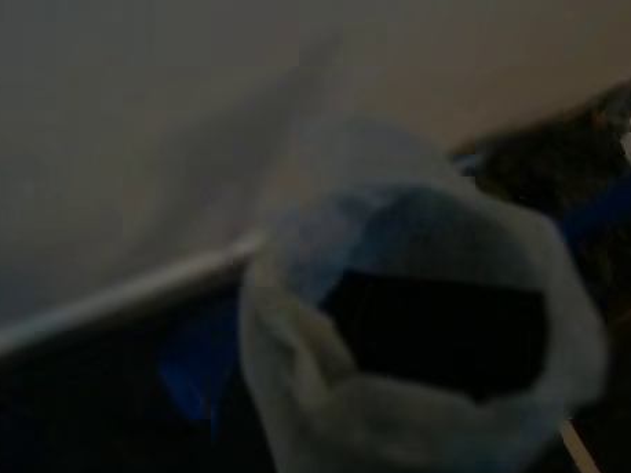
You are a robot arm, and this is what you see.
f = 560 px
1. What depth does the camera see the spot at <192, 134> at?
Around 42.1 centimeters.
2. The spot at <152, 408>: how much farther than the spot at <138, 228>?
Around 10.7 centimeters.
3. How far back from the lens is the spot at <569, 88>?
Around 78.6 centimeters.
